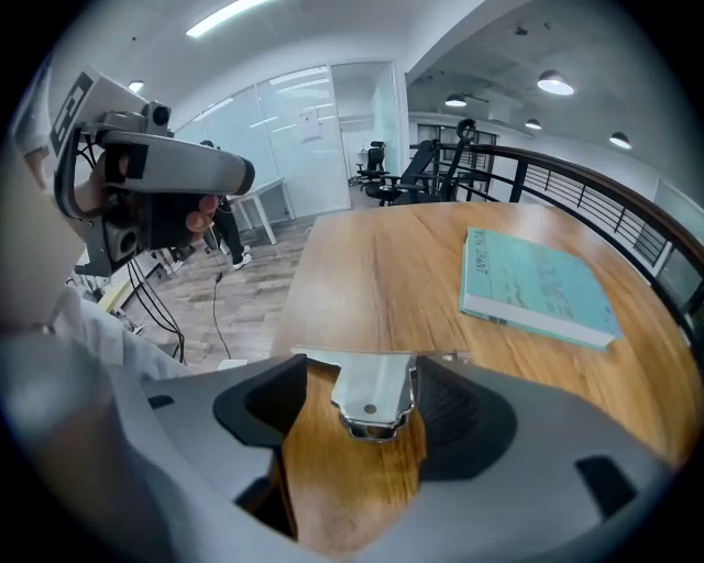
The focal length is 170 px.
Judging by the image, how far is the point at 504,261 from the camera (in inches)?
7.08

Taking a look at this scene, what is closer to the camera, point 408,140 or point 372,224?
point 372,224

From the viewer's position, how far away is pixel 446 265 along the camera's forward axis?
239 millimetres

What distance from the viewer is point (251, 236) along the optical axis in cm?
241.1

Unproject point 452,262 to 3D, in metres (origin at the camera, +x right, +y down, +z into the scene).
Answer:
(0.155, -0.024, 0.244)

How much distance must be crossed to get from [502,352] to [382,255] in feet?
0.709

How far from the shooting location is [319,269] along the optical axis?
0.885 feet

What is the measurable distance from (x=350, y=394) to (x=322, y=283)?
16.6cm

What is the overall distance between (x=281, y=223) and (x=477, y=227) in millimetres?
2927

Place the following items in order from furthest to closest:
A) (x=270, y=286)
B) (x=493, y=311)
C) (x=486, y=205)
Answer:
(x=270, y=286) > (x=486, y=205) > (x=493, y=311)

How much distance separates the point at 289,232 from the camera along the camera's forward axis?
7.554 ft

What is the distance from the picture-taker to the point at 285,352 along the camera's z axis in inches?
6.55

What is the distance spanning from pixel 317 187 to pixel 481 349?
114.35 inches

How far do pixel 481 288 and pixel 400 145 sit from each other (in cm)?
283.4

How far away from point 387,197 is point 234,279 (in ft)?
6.256

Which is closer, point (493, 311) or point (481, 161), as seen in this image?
point (493, 311)

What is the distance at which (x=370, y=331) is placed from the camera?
0.578 feet

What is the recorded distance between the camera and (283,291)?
1351 millimetres

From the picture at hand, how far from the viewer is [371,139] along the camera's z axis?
3508 millimetres

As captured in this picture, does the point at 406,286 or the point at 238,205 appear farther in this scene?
the point at 238,205

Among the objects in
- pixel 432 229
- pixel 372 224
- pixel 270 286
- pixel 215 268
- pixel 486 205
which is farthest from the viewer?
pixel 215 268

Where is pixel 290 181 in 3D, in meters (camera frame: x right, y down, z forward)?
(-1.064, -1.552, 2.380)

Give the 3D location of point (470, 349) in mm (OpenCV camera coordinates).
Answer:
(116, 74, 142)
